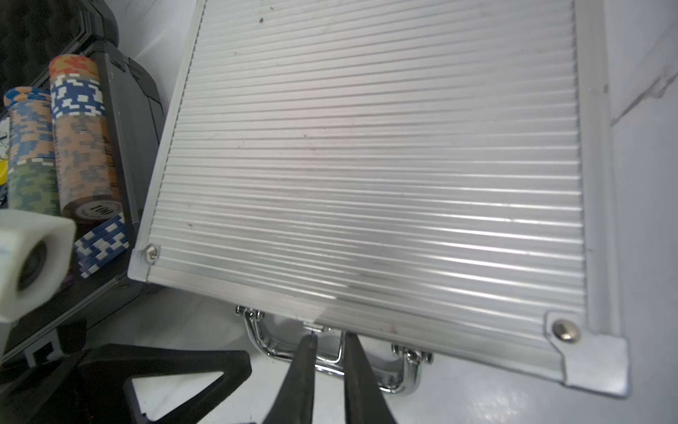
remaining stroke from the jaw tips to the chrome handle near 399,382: 2 cm.
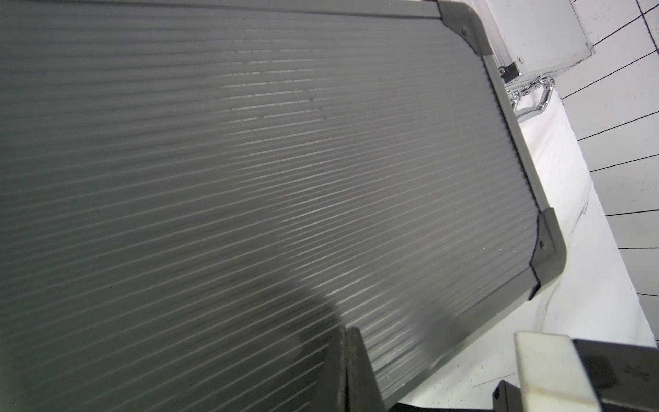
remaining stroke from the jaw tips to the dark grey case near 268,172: 3 cm.
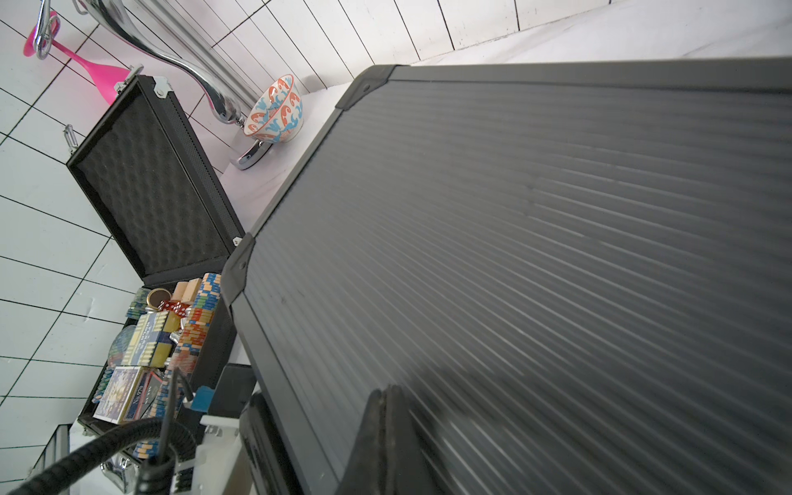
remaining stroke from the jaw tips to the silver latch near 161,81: 30 cm.
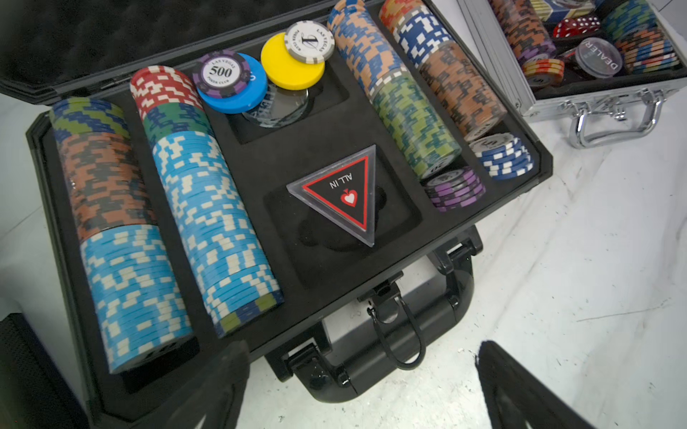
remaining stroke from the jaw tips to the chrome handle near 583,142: 19 cm.
